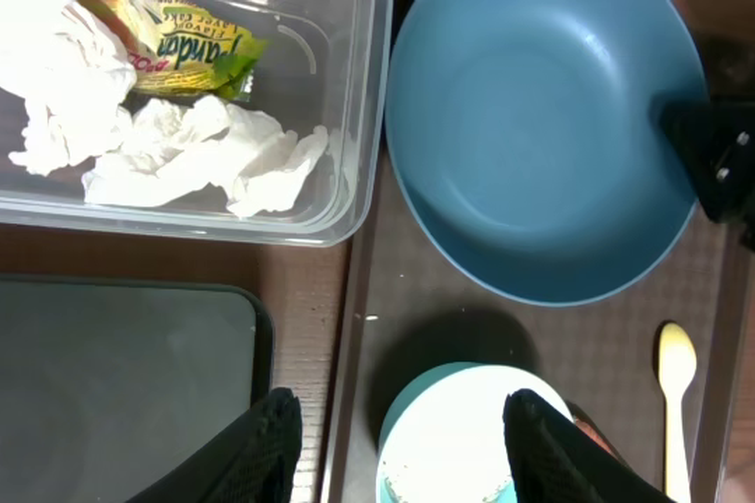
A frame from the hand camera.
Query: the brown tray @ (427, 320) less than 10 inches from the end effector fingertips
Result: yep
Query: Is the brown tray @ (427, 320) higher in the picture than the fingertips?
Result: Yep.
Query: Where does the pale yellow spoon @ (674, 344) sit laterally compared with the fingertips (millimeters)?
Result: Lining my fingers up with the pale yellow spoon @ (674, 344) takes a sideways move of 200 millimeters right.
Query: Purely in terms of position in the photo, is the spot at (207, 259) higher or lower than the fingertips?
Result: The spot at (207, 259) is higher in the photo.
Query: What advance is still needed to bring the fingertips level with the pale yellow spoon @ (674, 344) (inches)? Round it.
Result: Only counting the approach direction, the pale yellow spoon @ (674, 344) is forward of the fingertip plane by 8 inches.
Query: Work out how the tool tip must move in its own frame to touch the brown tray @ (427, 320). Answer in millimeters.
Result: The TCP reaches the brown tray @ (427, 320) after a tool-frame translation of 17 millimeters right, 90 millimeters down and 164 millimeters forward.
